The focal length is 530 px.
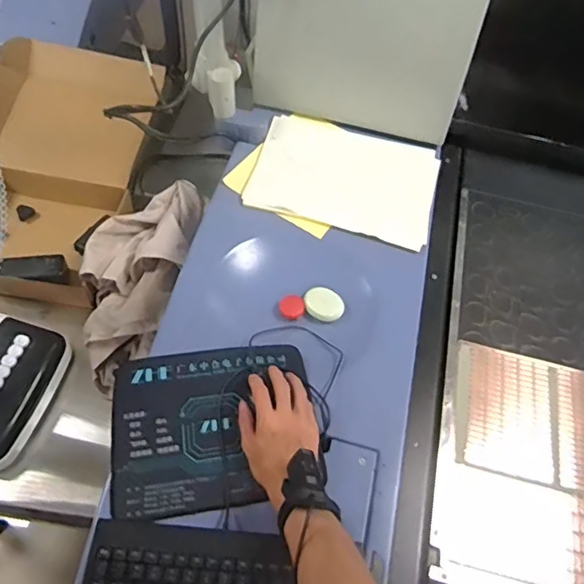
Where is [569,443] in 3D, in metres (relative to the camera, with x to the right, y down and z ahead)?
(0.373, 0.204, 0.710)

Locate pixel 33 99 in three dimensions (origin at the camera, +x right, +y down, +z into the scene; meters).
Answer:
(-0.591, -0.441, 1.212)

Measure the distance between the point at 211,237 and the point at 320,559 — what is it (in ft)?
1.699

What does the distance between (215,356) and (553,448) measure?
1.521 feet

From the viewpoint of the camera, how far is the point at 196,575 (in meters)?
0.565

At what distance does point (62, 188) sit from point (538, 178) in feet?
3.128

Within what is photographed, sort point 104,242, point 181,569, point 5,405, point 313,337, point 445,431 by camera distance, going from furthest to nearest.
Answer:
point 104,242 > point 5,405 > point 313,337 > point 445,431 > point 181,569

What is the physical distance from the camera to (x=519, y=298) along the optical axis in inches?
32.33

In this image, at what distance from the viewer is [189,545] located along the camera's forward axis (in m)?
0.579

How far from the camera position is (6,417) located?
2.899 feet

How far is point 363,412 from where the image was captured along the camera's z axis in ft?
2.305

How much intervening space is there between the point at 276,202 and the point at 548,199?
483 millimetres

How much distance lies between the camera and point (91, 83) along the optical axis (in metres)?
1.254

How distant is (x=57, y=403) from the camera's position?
95.2cm

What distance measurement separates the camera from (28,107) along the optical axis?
1205 millimetres

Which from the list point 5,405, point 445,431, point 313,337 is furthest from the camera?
point 5,405

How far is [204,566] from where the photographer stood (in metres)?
0.570

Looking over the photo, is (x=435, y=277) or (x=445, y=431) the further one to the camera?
(x=435, y=277)

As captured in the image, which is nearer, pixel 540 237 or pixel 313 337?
pixel 313 337

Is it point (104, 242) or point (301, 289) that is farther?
point (104, 242)

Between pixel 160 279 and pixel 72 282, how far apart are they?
8.87 inches

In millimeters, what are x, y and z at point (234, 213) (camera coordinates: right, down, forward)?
(-94, -128, 864)

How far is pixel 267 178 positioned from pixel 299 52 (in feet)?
0.774
